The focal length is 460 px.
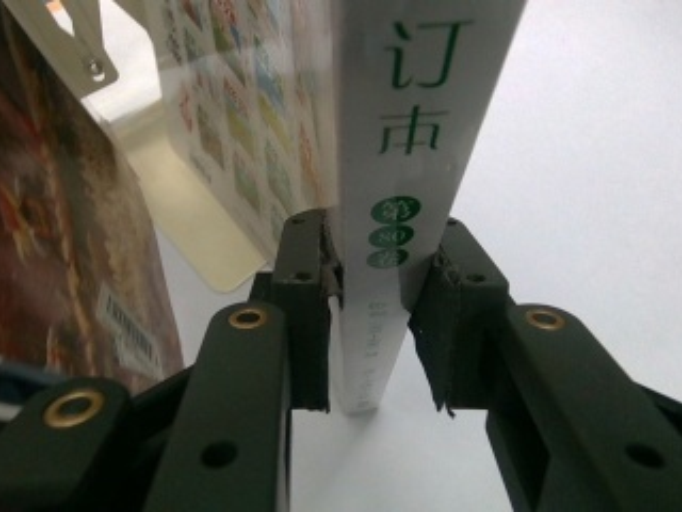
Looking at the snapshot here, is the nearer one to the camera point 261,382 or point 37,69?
point 261,382

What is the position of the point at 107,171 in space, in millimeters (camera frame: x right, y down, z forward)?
(-111, -40, 219)

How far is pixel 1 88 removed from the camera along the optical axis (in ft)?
0.487

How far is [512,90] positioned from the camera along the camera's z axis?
0.289 metres

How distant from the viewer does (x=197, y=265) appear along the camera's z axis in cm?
24.2

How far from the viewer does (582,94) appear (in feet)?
0.939

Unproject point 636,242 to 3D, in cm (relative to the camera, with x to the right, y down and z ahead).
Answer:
(15.5, -0.7, 24.1)

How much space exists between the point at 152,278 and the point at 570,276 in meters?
0.207

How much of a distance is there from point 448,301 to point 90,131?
20.5 cm

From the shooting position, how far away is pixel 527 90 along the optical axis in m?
0.289

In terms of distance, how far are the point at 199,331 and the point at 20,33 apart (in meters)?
0.146

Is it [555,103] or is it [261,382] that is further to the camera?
[555,103]

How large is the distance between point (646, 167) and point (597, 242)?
62mm

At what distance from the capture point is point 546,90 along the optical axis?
28.9cm

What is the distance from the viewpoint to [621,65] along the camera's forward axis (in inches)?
11.68

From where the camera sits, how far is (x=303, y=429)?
0.206m

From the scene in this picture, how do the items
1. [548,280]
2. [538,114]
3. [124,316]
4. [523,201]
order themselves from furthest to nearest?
[538,114], [523,201], [548,280], [124,316]

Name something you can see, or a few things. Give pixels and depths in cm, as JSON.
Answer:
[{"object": "brown magazine", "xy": [7, 214], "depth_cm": 12.5}]
